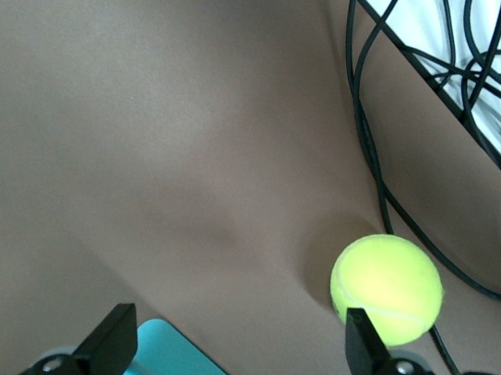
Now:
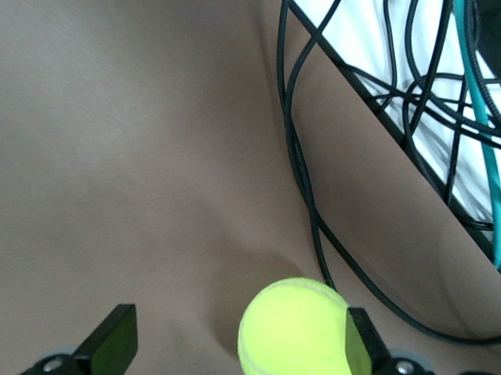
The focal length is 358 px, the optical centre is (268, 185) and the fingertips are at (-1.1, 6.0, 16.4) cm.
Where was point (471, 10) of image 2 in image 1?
out of view
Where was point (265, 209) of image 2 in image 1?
[336, 180]
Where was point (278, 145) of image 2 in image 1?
[346, 122]
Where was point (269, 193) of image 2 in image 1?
[340, 166]
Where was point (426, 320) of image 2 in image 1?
[487, 282]
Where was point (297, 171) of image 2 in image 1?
[365, 146]
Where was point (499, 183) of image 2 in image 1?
out of view
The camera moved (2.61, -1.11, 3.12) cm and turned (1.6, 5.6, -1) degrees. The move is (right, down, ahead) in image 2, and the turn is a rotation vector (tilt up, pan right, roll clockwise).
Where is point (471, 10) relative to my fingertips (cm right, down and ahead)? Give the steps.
In image 1: out of view, so can't triangulate
Depth by eye: about 23.9 cm
Right of the camera: about 13.8 cm
Down from the camera: about -11.9 cm
From the fingertips = (right, down, depth) - fingertips = (13.8, -11.9, 23.9) - (-1.1, 6.0, 16.4) = (14.9, -17.9, 7.5) cm
If I closed now, would that point be between the fingertips? no
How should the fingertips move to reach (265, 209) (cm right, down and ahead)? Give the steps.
In image 1: (336, 180)
Lens distortion: small
Without the rotation = (336, 180) rotated by (-1.6, -5.6, 1) degrees = (300, 191)
Disparity in x = 300 - 265 = 35 px
Pixels from centre = 300 - 268 = 32 px
Depth = (focal length * move right - pixels from centre * move ahead) / disparity = (358 * 2.61 - 32 * 3.12) / 35 = (934.38 - 99.84) / 35 = 834.54 / 35 = 23.8 cm
Right of the camera = (x - centre x) * depth / focal length = (265 - 268) * 23.8 / 358 = -0.2 cm
Down from the camera = (y - centre y) * depth / focal length = (209 - 185) * 23.8 / 358 = 1.6 cm
From the fingertips = (right, down, depth) - fingertips = (-0.2, 1.6, 23.8) - (-1.1, 6.0, 16.4) = (0.9, -4.4, 7.4) cm
If I closed now, would that point be between the fingertips? no
